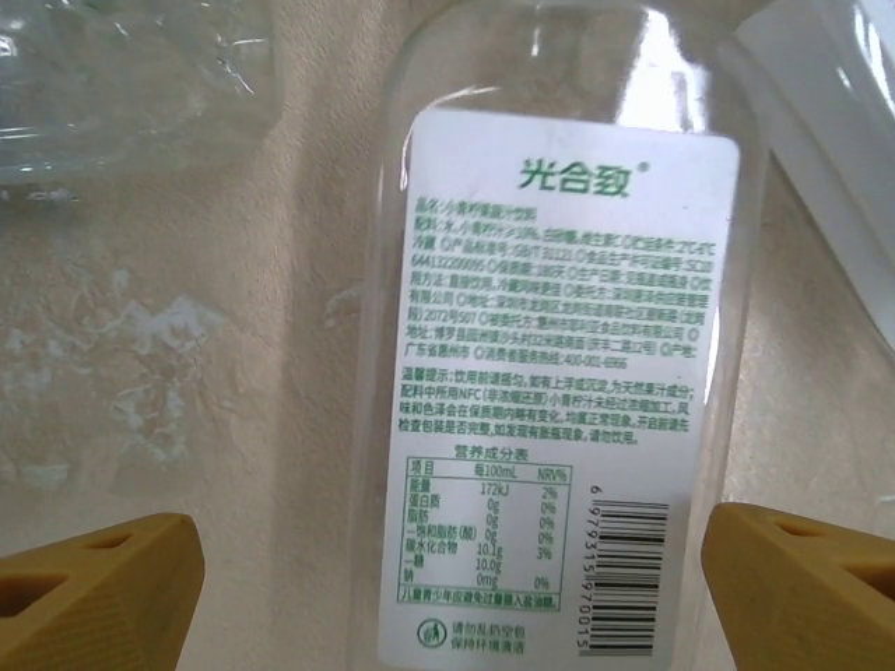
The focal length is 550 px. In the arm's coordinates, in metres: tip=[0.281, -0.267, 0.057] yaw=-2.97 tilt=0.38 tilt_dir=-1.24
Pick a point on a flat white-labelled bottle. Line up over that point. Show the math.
Flat white-labelled bottle: at (568, 348)
Where the gripper would land: (446, 530)
Gap right in the image ≈ 0.020 m
Gap up in the image ≈ 0.032 m
Image right, in the arm's axes = (cos(yaw), sin(yaw)) = (cos(-2.97), sin(-2.97)) = (-0.985, -0.171)
Image up, in the arm's axes = (-sin(yaw), cos(yaw)) = (0.171, -0.985)
Move = gap right · image right + gap up · image up = 0.020 · (-0.985, -0.171) + 0.032 · (0.171, -0.985) = (-0.014, -0.035) m
Goal = tip + move = (0.281, -0.267) + (-0.014, -0.035) = (0.267, -0.302) m
Length of the move = √((-0.014)² + (-0.035)²) = 0.038 m
Lined up already (within 0.02 m)? 0.038 ≥ 0.02, so no
